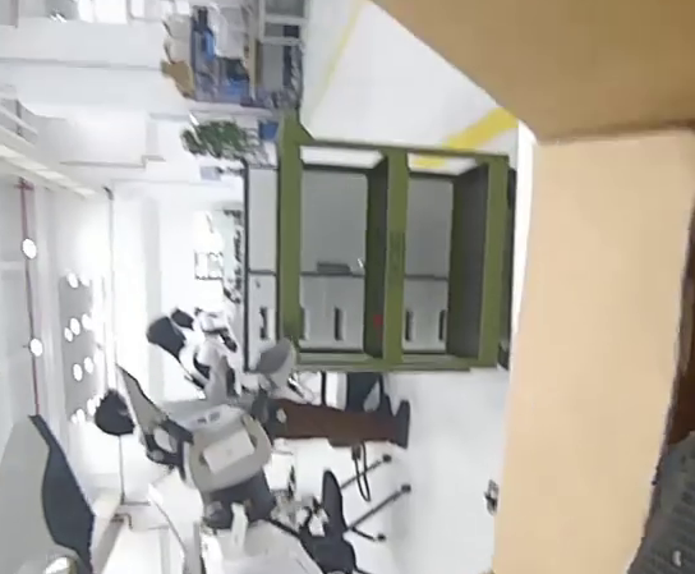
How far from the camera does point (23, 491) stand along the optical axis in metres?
0.10

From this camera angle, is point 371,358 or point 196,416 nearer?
point 196,416

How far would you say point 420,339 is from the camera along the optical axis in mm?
2048

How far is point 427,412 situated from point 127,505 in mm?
4910

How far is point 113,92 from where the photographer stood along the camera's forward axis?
6241 millimetres

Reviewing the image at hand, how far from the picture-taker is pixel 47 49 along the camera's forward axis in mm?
5991

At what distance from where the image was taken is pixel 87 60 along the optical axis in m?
6.06

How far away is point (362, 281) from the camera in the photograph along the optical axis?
210.1 centimetres

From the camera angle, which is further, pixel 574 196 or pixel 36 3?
pixel 36 3

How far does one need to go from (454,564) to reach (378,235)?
1316 millimetres

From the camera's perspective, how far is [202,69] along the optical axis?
20.764 ft

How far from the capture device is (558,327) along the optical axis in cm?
25.6

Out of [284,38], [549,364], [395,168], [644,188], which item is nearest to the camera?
[644,188]

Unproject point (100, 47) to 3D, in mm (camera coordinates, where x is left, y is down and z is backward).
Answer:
(2336, -2202, -6082)

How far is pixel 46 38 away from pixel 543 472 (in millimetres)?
6821

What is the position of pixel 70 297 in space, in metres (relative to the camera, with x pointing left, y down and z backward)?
(3.201, 0.122, -7.071)

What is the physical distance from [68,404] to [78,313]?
1.06 m

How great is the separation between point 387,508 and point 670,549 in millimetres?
3351

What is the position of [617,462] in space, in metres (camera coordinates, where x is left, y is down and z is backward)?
(-0.097, 0.063, -0.213)

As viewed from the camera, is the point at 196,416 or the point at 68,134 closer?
the point at 196,416

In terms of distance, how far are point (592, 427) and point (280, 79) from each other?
6529mm

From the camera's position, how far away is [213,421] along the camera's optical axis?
48.2cm

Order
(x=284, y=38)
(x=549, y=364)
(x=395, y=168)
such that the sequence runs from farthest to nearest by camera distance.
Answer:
(x=284, y=38), (x=395, y=168), (x=549, y=364)
